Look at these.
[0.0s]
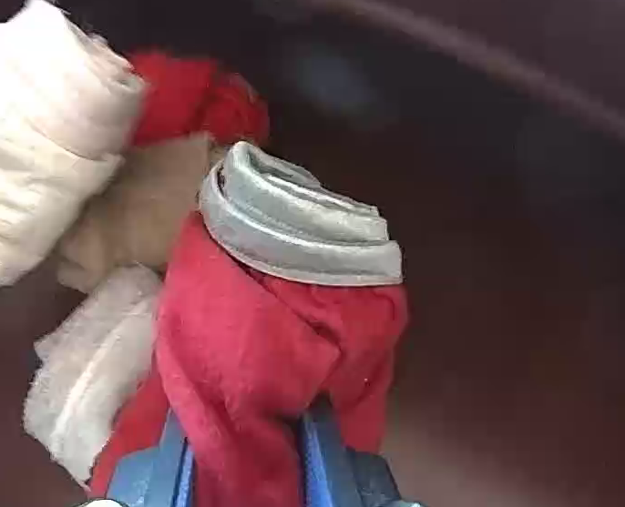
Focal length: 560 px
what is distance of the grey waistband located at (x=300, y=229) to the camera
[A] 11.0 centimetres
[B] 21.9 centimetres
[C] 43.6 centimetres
A
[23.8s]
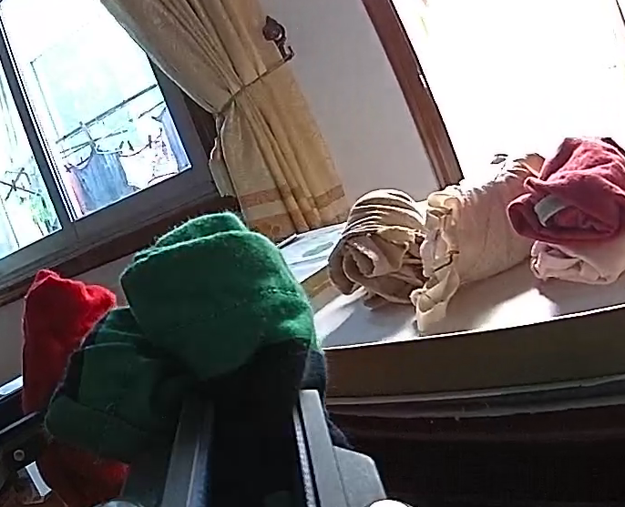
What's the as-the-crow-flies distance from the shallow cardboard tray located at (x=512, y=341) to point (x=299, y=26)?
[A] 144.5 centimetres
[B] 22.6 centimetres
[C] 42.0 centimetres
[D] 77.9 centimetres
A
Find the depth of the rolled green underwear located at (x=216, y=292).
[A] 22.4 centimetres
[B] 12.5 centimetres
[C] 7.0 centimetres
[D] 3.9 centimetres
B
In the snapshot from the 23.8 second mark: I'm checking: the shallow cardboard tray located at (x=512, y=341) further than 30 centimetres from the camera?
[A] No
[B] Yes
A
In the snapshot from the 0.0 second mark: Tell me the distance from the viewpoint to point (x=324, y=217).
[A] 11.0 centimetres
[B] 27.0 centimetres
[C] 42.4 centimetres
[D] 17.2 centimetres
A
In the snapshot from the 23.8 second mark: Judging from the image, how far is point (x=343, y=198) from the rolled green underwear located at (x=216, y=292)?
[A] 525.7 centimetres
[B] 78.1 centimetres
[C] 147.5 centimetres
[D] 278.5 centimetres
C
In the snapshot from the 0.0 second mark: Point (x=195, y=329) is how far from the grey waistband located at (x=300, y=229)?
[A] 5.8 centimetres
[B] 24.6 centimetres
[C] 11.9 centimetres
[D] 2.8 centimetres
D
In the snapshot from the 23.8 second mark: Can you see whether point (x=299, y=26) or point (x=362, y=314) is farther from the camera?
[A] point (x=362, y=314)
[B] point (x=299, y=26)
B
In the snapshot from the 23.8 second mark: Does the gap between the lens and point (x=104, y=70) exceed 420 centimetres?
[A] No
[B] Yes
A
